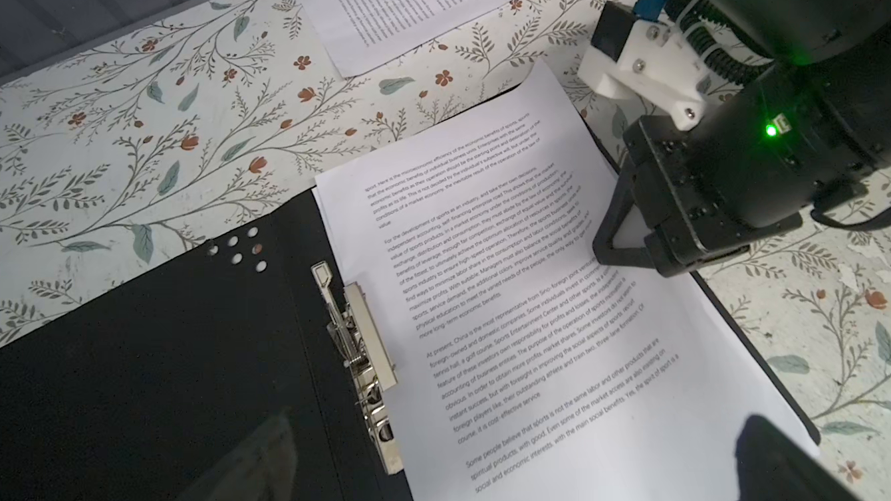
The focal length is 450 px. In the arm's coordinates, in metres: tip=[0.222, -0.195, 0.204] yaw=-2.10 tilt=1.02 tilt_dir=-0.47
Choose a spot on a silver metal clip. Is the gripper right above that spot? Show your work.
Silver metal clip: pixel (355, 334)
Where the gripper would land: (539, 467)
Error right in the picture ≈ -0.119 m
Error up in the picture ≈ 0.071 m
Picture right, in the arm's axes = (cos(yaw), sin(yaw)) = (cos(-2.10), sin(-2.10)) = (-0.505, -0.863)
Picture up, in the arm's axes = (-sin(yaw), cos(yaw)) = (0.863, -0.505)
Move = error right · picture right + error up · picture up = -0.119 · (-0.505, -0.863) + 0.071 · (0.863, -0.505) = (0.121, 0.067) m
Target = tip + move = (0.222, -0.195) + (0.121, 0.067) = (0.343, -0.128) m
Length of the move = √(0.121² + 0.067²) = 0.138 m
Lined up (within 0.02 m)? 0.138 ≥ 0.02, so no
